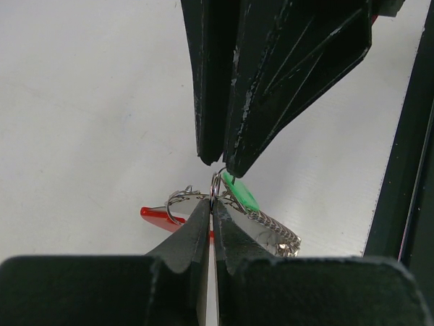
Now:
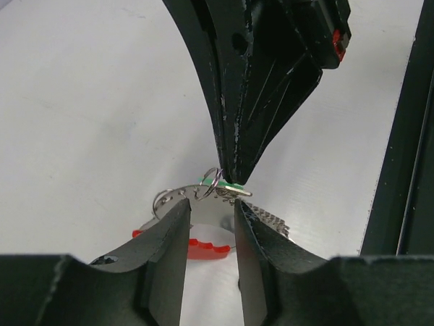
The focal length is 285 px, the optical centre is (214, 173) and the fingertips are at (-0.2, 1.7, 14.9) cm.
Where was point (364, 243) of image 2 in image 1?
[367, 245]
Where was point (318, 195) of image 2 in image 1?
[321, 194]
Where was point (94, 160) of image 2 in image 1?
[86, 154]
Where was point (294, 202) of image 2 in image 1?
[296, 201]
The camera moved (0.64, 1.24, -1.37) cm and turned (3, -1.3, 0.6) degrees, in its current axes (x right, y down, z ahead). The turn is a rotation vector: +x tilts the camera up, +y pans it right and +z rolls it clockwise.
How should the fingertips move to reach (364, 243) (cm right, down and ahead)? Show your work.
In image 1: (367, 245)
Lens distortion: small
Without the rotation = (367, 245) rotated by (-3, 1.3, -0.6) degrees = (379, 260)
Parallax in y = 260 - 243 = 17 px
Pixels from centre = 260 - 173 = 87 px
Depth = (focal length * move down - pixels from centre * move ahead) / parallax = (285 * 1.24 - 87 * (-1.37)) / 17 = (353.4 - (-119.19)) / 17 = 472.59 / 17 = 27.8 cm
Right of the camera ~ 14.8 cm
Down from the camera ~ 6.9 cm
Offset = (right, down, depth) - fingertips = (14.8, 6.9, 27.8) - (-0.2, 1.7, 14.9) = (15.0, 5.2, 12.9) cm
Is that point where the fingertips would close? no
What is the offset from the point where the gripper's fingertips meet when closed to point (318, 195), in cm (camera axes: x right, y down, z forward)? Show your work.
In image 1: (321, 194)
Lens distortion: small
Without the rotation = (321, 194) rotated by (-3, 1.3, -0.6) degrees = (329, 208)
Parallax in y = 208 - 195 = 13 px
Pixels from centre = 208 - 173 = 35 px
Depth = (focal length * move down - pixels from centre * move ahead) / parallax = (285 * 1.24 - 35 * (-1.37)) / 13 = (353.4 - (-47.95)) / 13 = 401.35 / 13 = 30.9 cm
Right of the camera = (x - centre x) * depth / focal length = (318 - 214) * 30.9 / 285 = 11.3 cm
Down from the camera = (y - centre y) * depth / focal length = (195 - 173) * 30.9 / 285 = 2.4 cm
Offset = (right, down, depth) - fingertips = (11.3, 2.4, 30.9) - (-0.2, 1.7, 14.9) = (11.5, 0.7, 16.0) cm
Is that point where the fingertips would close? no
